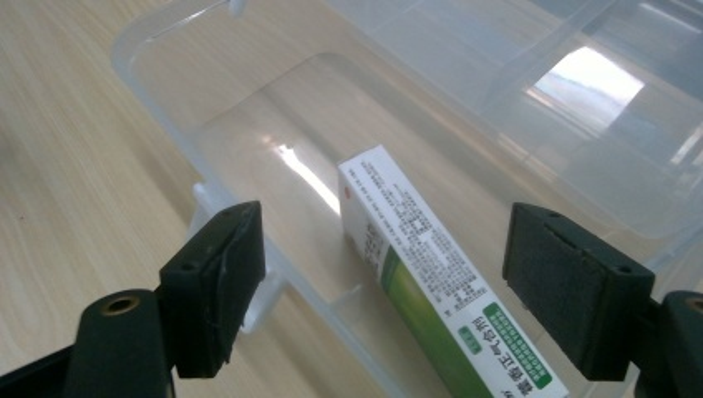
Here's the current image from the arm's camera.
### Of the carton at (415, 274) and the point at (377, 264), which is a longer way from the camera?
The point at (377, 264) is deeper.

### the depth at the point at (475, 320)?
The point at (475, 320) sits about 15.2 centimeters away.

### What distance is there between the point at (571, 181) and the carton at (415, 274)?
approx 20.6 centimeters

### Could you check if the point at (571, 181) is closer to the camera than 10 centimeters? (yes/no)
No.

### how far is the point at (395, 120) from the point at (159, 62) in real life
I'd say 24.2 centimeters.

